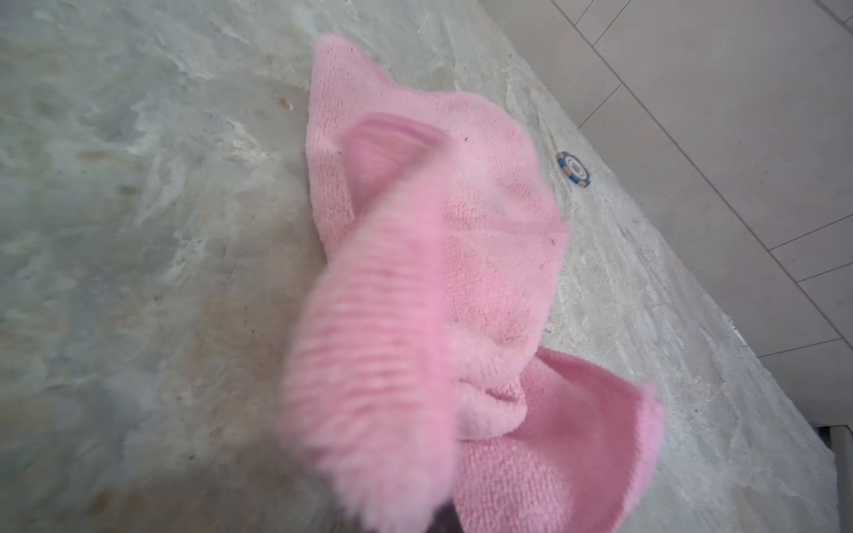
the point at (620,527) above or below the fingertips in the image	below
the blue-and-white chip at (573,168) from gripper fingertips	29.7 centimeters
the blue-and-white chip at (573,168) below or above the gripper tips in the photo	above
